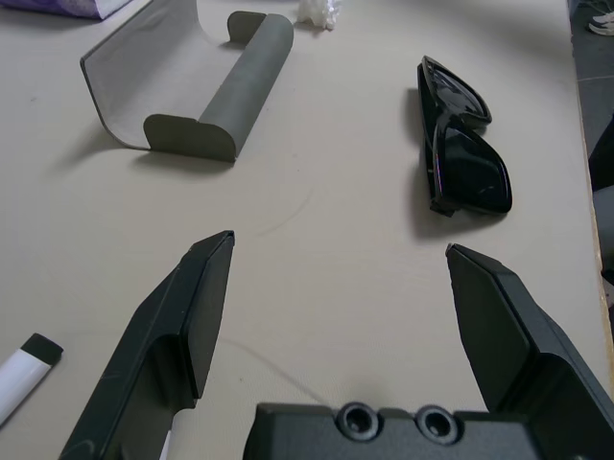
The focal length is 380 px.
Farther one, the point at column 99, row 45 or the point at column 442, row 353?
Answer:
The point at column 99, row 45.
Which lies at the greater depth: the point at column 211, row 197 or the point at column 569, row 284?
Answer:
The point at column 211, row 197.
What's the camera depth reading for the point at column 137, row 25 (cm)?
Answer:
23.3 cm.
Which is closest to the camera between the point at column 371, row 179 and the point at column 351, row 16?
Answer:
The point at column 371, row 179.
